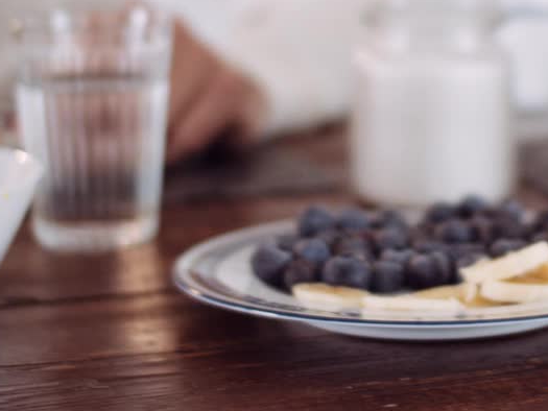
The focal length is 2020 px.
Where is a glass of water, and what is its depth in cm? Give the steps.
Position in the image: (95, 124)
Endpoints: (92, 11), (97, 249)
Apparent size = √((97 − 92)² + (249 − 11)²) = 238 px
Actual size ≈ 11.5 cm
Distance = focal length × actual size ÷ apparent size = 2020 × 11.5 ÷ 238 = 97.6 cm
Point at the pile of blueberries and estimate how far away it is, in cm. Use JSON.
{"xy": [398, 244], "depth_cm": 84.6}
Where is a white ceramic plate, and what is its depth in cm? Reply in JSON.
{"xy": [253, 296], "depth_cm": 80.9}
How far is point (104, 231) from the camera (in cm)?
97.0
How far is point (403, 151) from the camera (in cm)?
104.4
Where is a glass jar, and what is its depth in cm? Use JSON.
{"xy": [431, 87], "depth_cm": 104.8}
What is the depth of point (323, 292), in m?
0.81
